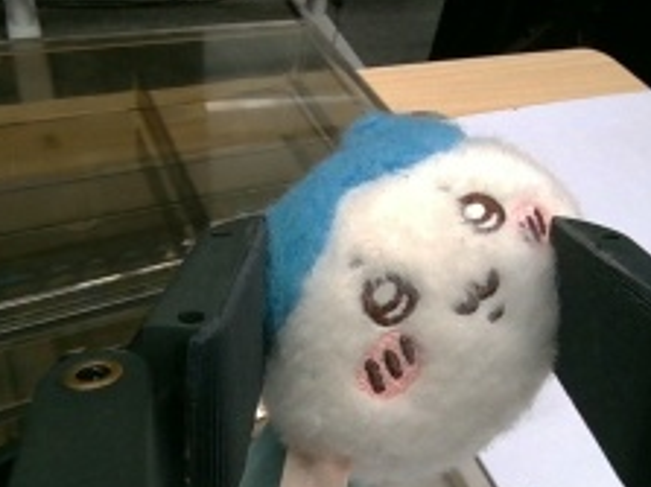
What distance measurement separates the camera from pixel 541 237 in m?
0.091

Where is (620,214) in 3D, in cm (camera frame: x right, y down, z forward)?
(18.8, -1.9, 39.3)

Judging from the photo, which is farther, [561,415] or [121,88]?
[561,415]

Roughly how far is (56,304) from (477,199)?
118 millimetres

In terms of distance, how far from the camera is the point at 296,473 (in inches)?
3.41

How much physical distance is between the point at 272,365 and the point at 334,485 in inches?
0.72

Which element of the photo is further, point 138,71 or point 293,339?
point 138,71

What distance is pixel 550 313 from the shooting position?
0.298 ft

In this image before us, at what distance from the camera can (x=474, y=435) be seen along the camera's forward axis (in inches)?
3.48

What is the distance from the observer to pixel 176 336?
0.070 m

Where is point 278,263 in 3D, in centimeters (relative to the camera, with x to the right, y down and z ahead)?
(-0.6, 0.3, 8.9)

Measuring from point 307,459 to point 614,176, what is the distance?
15.55 inches

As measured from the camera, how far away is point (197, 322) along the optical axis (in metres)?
0.072

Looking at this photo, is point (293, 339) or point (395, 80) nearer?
point (293, 339)

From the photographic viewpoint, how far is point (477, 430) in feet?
0.290

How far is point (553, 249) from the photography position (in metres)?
0.092

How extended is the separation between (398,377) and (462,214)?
0.95 inches

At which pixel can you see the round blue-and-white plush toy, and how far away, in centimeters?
(410, 307), 8.4 centimeters
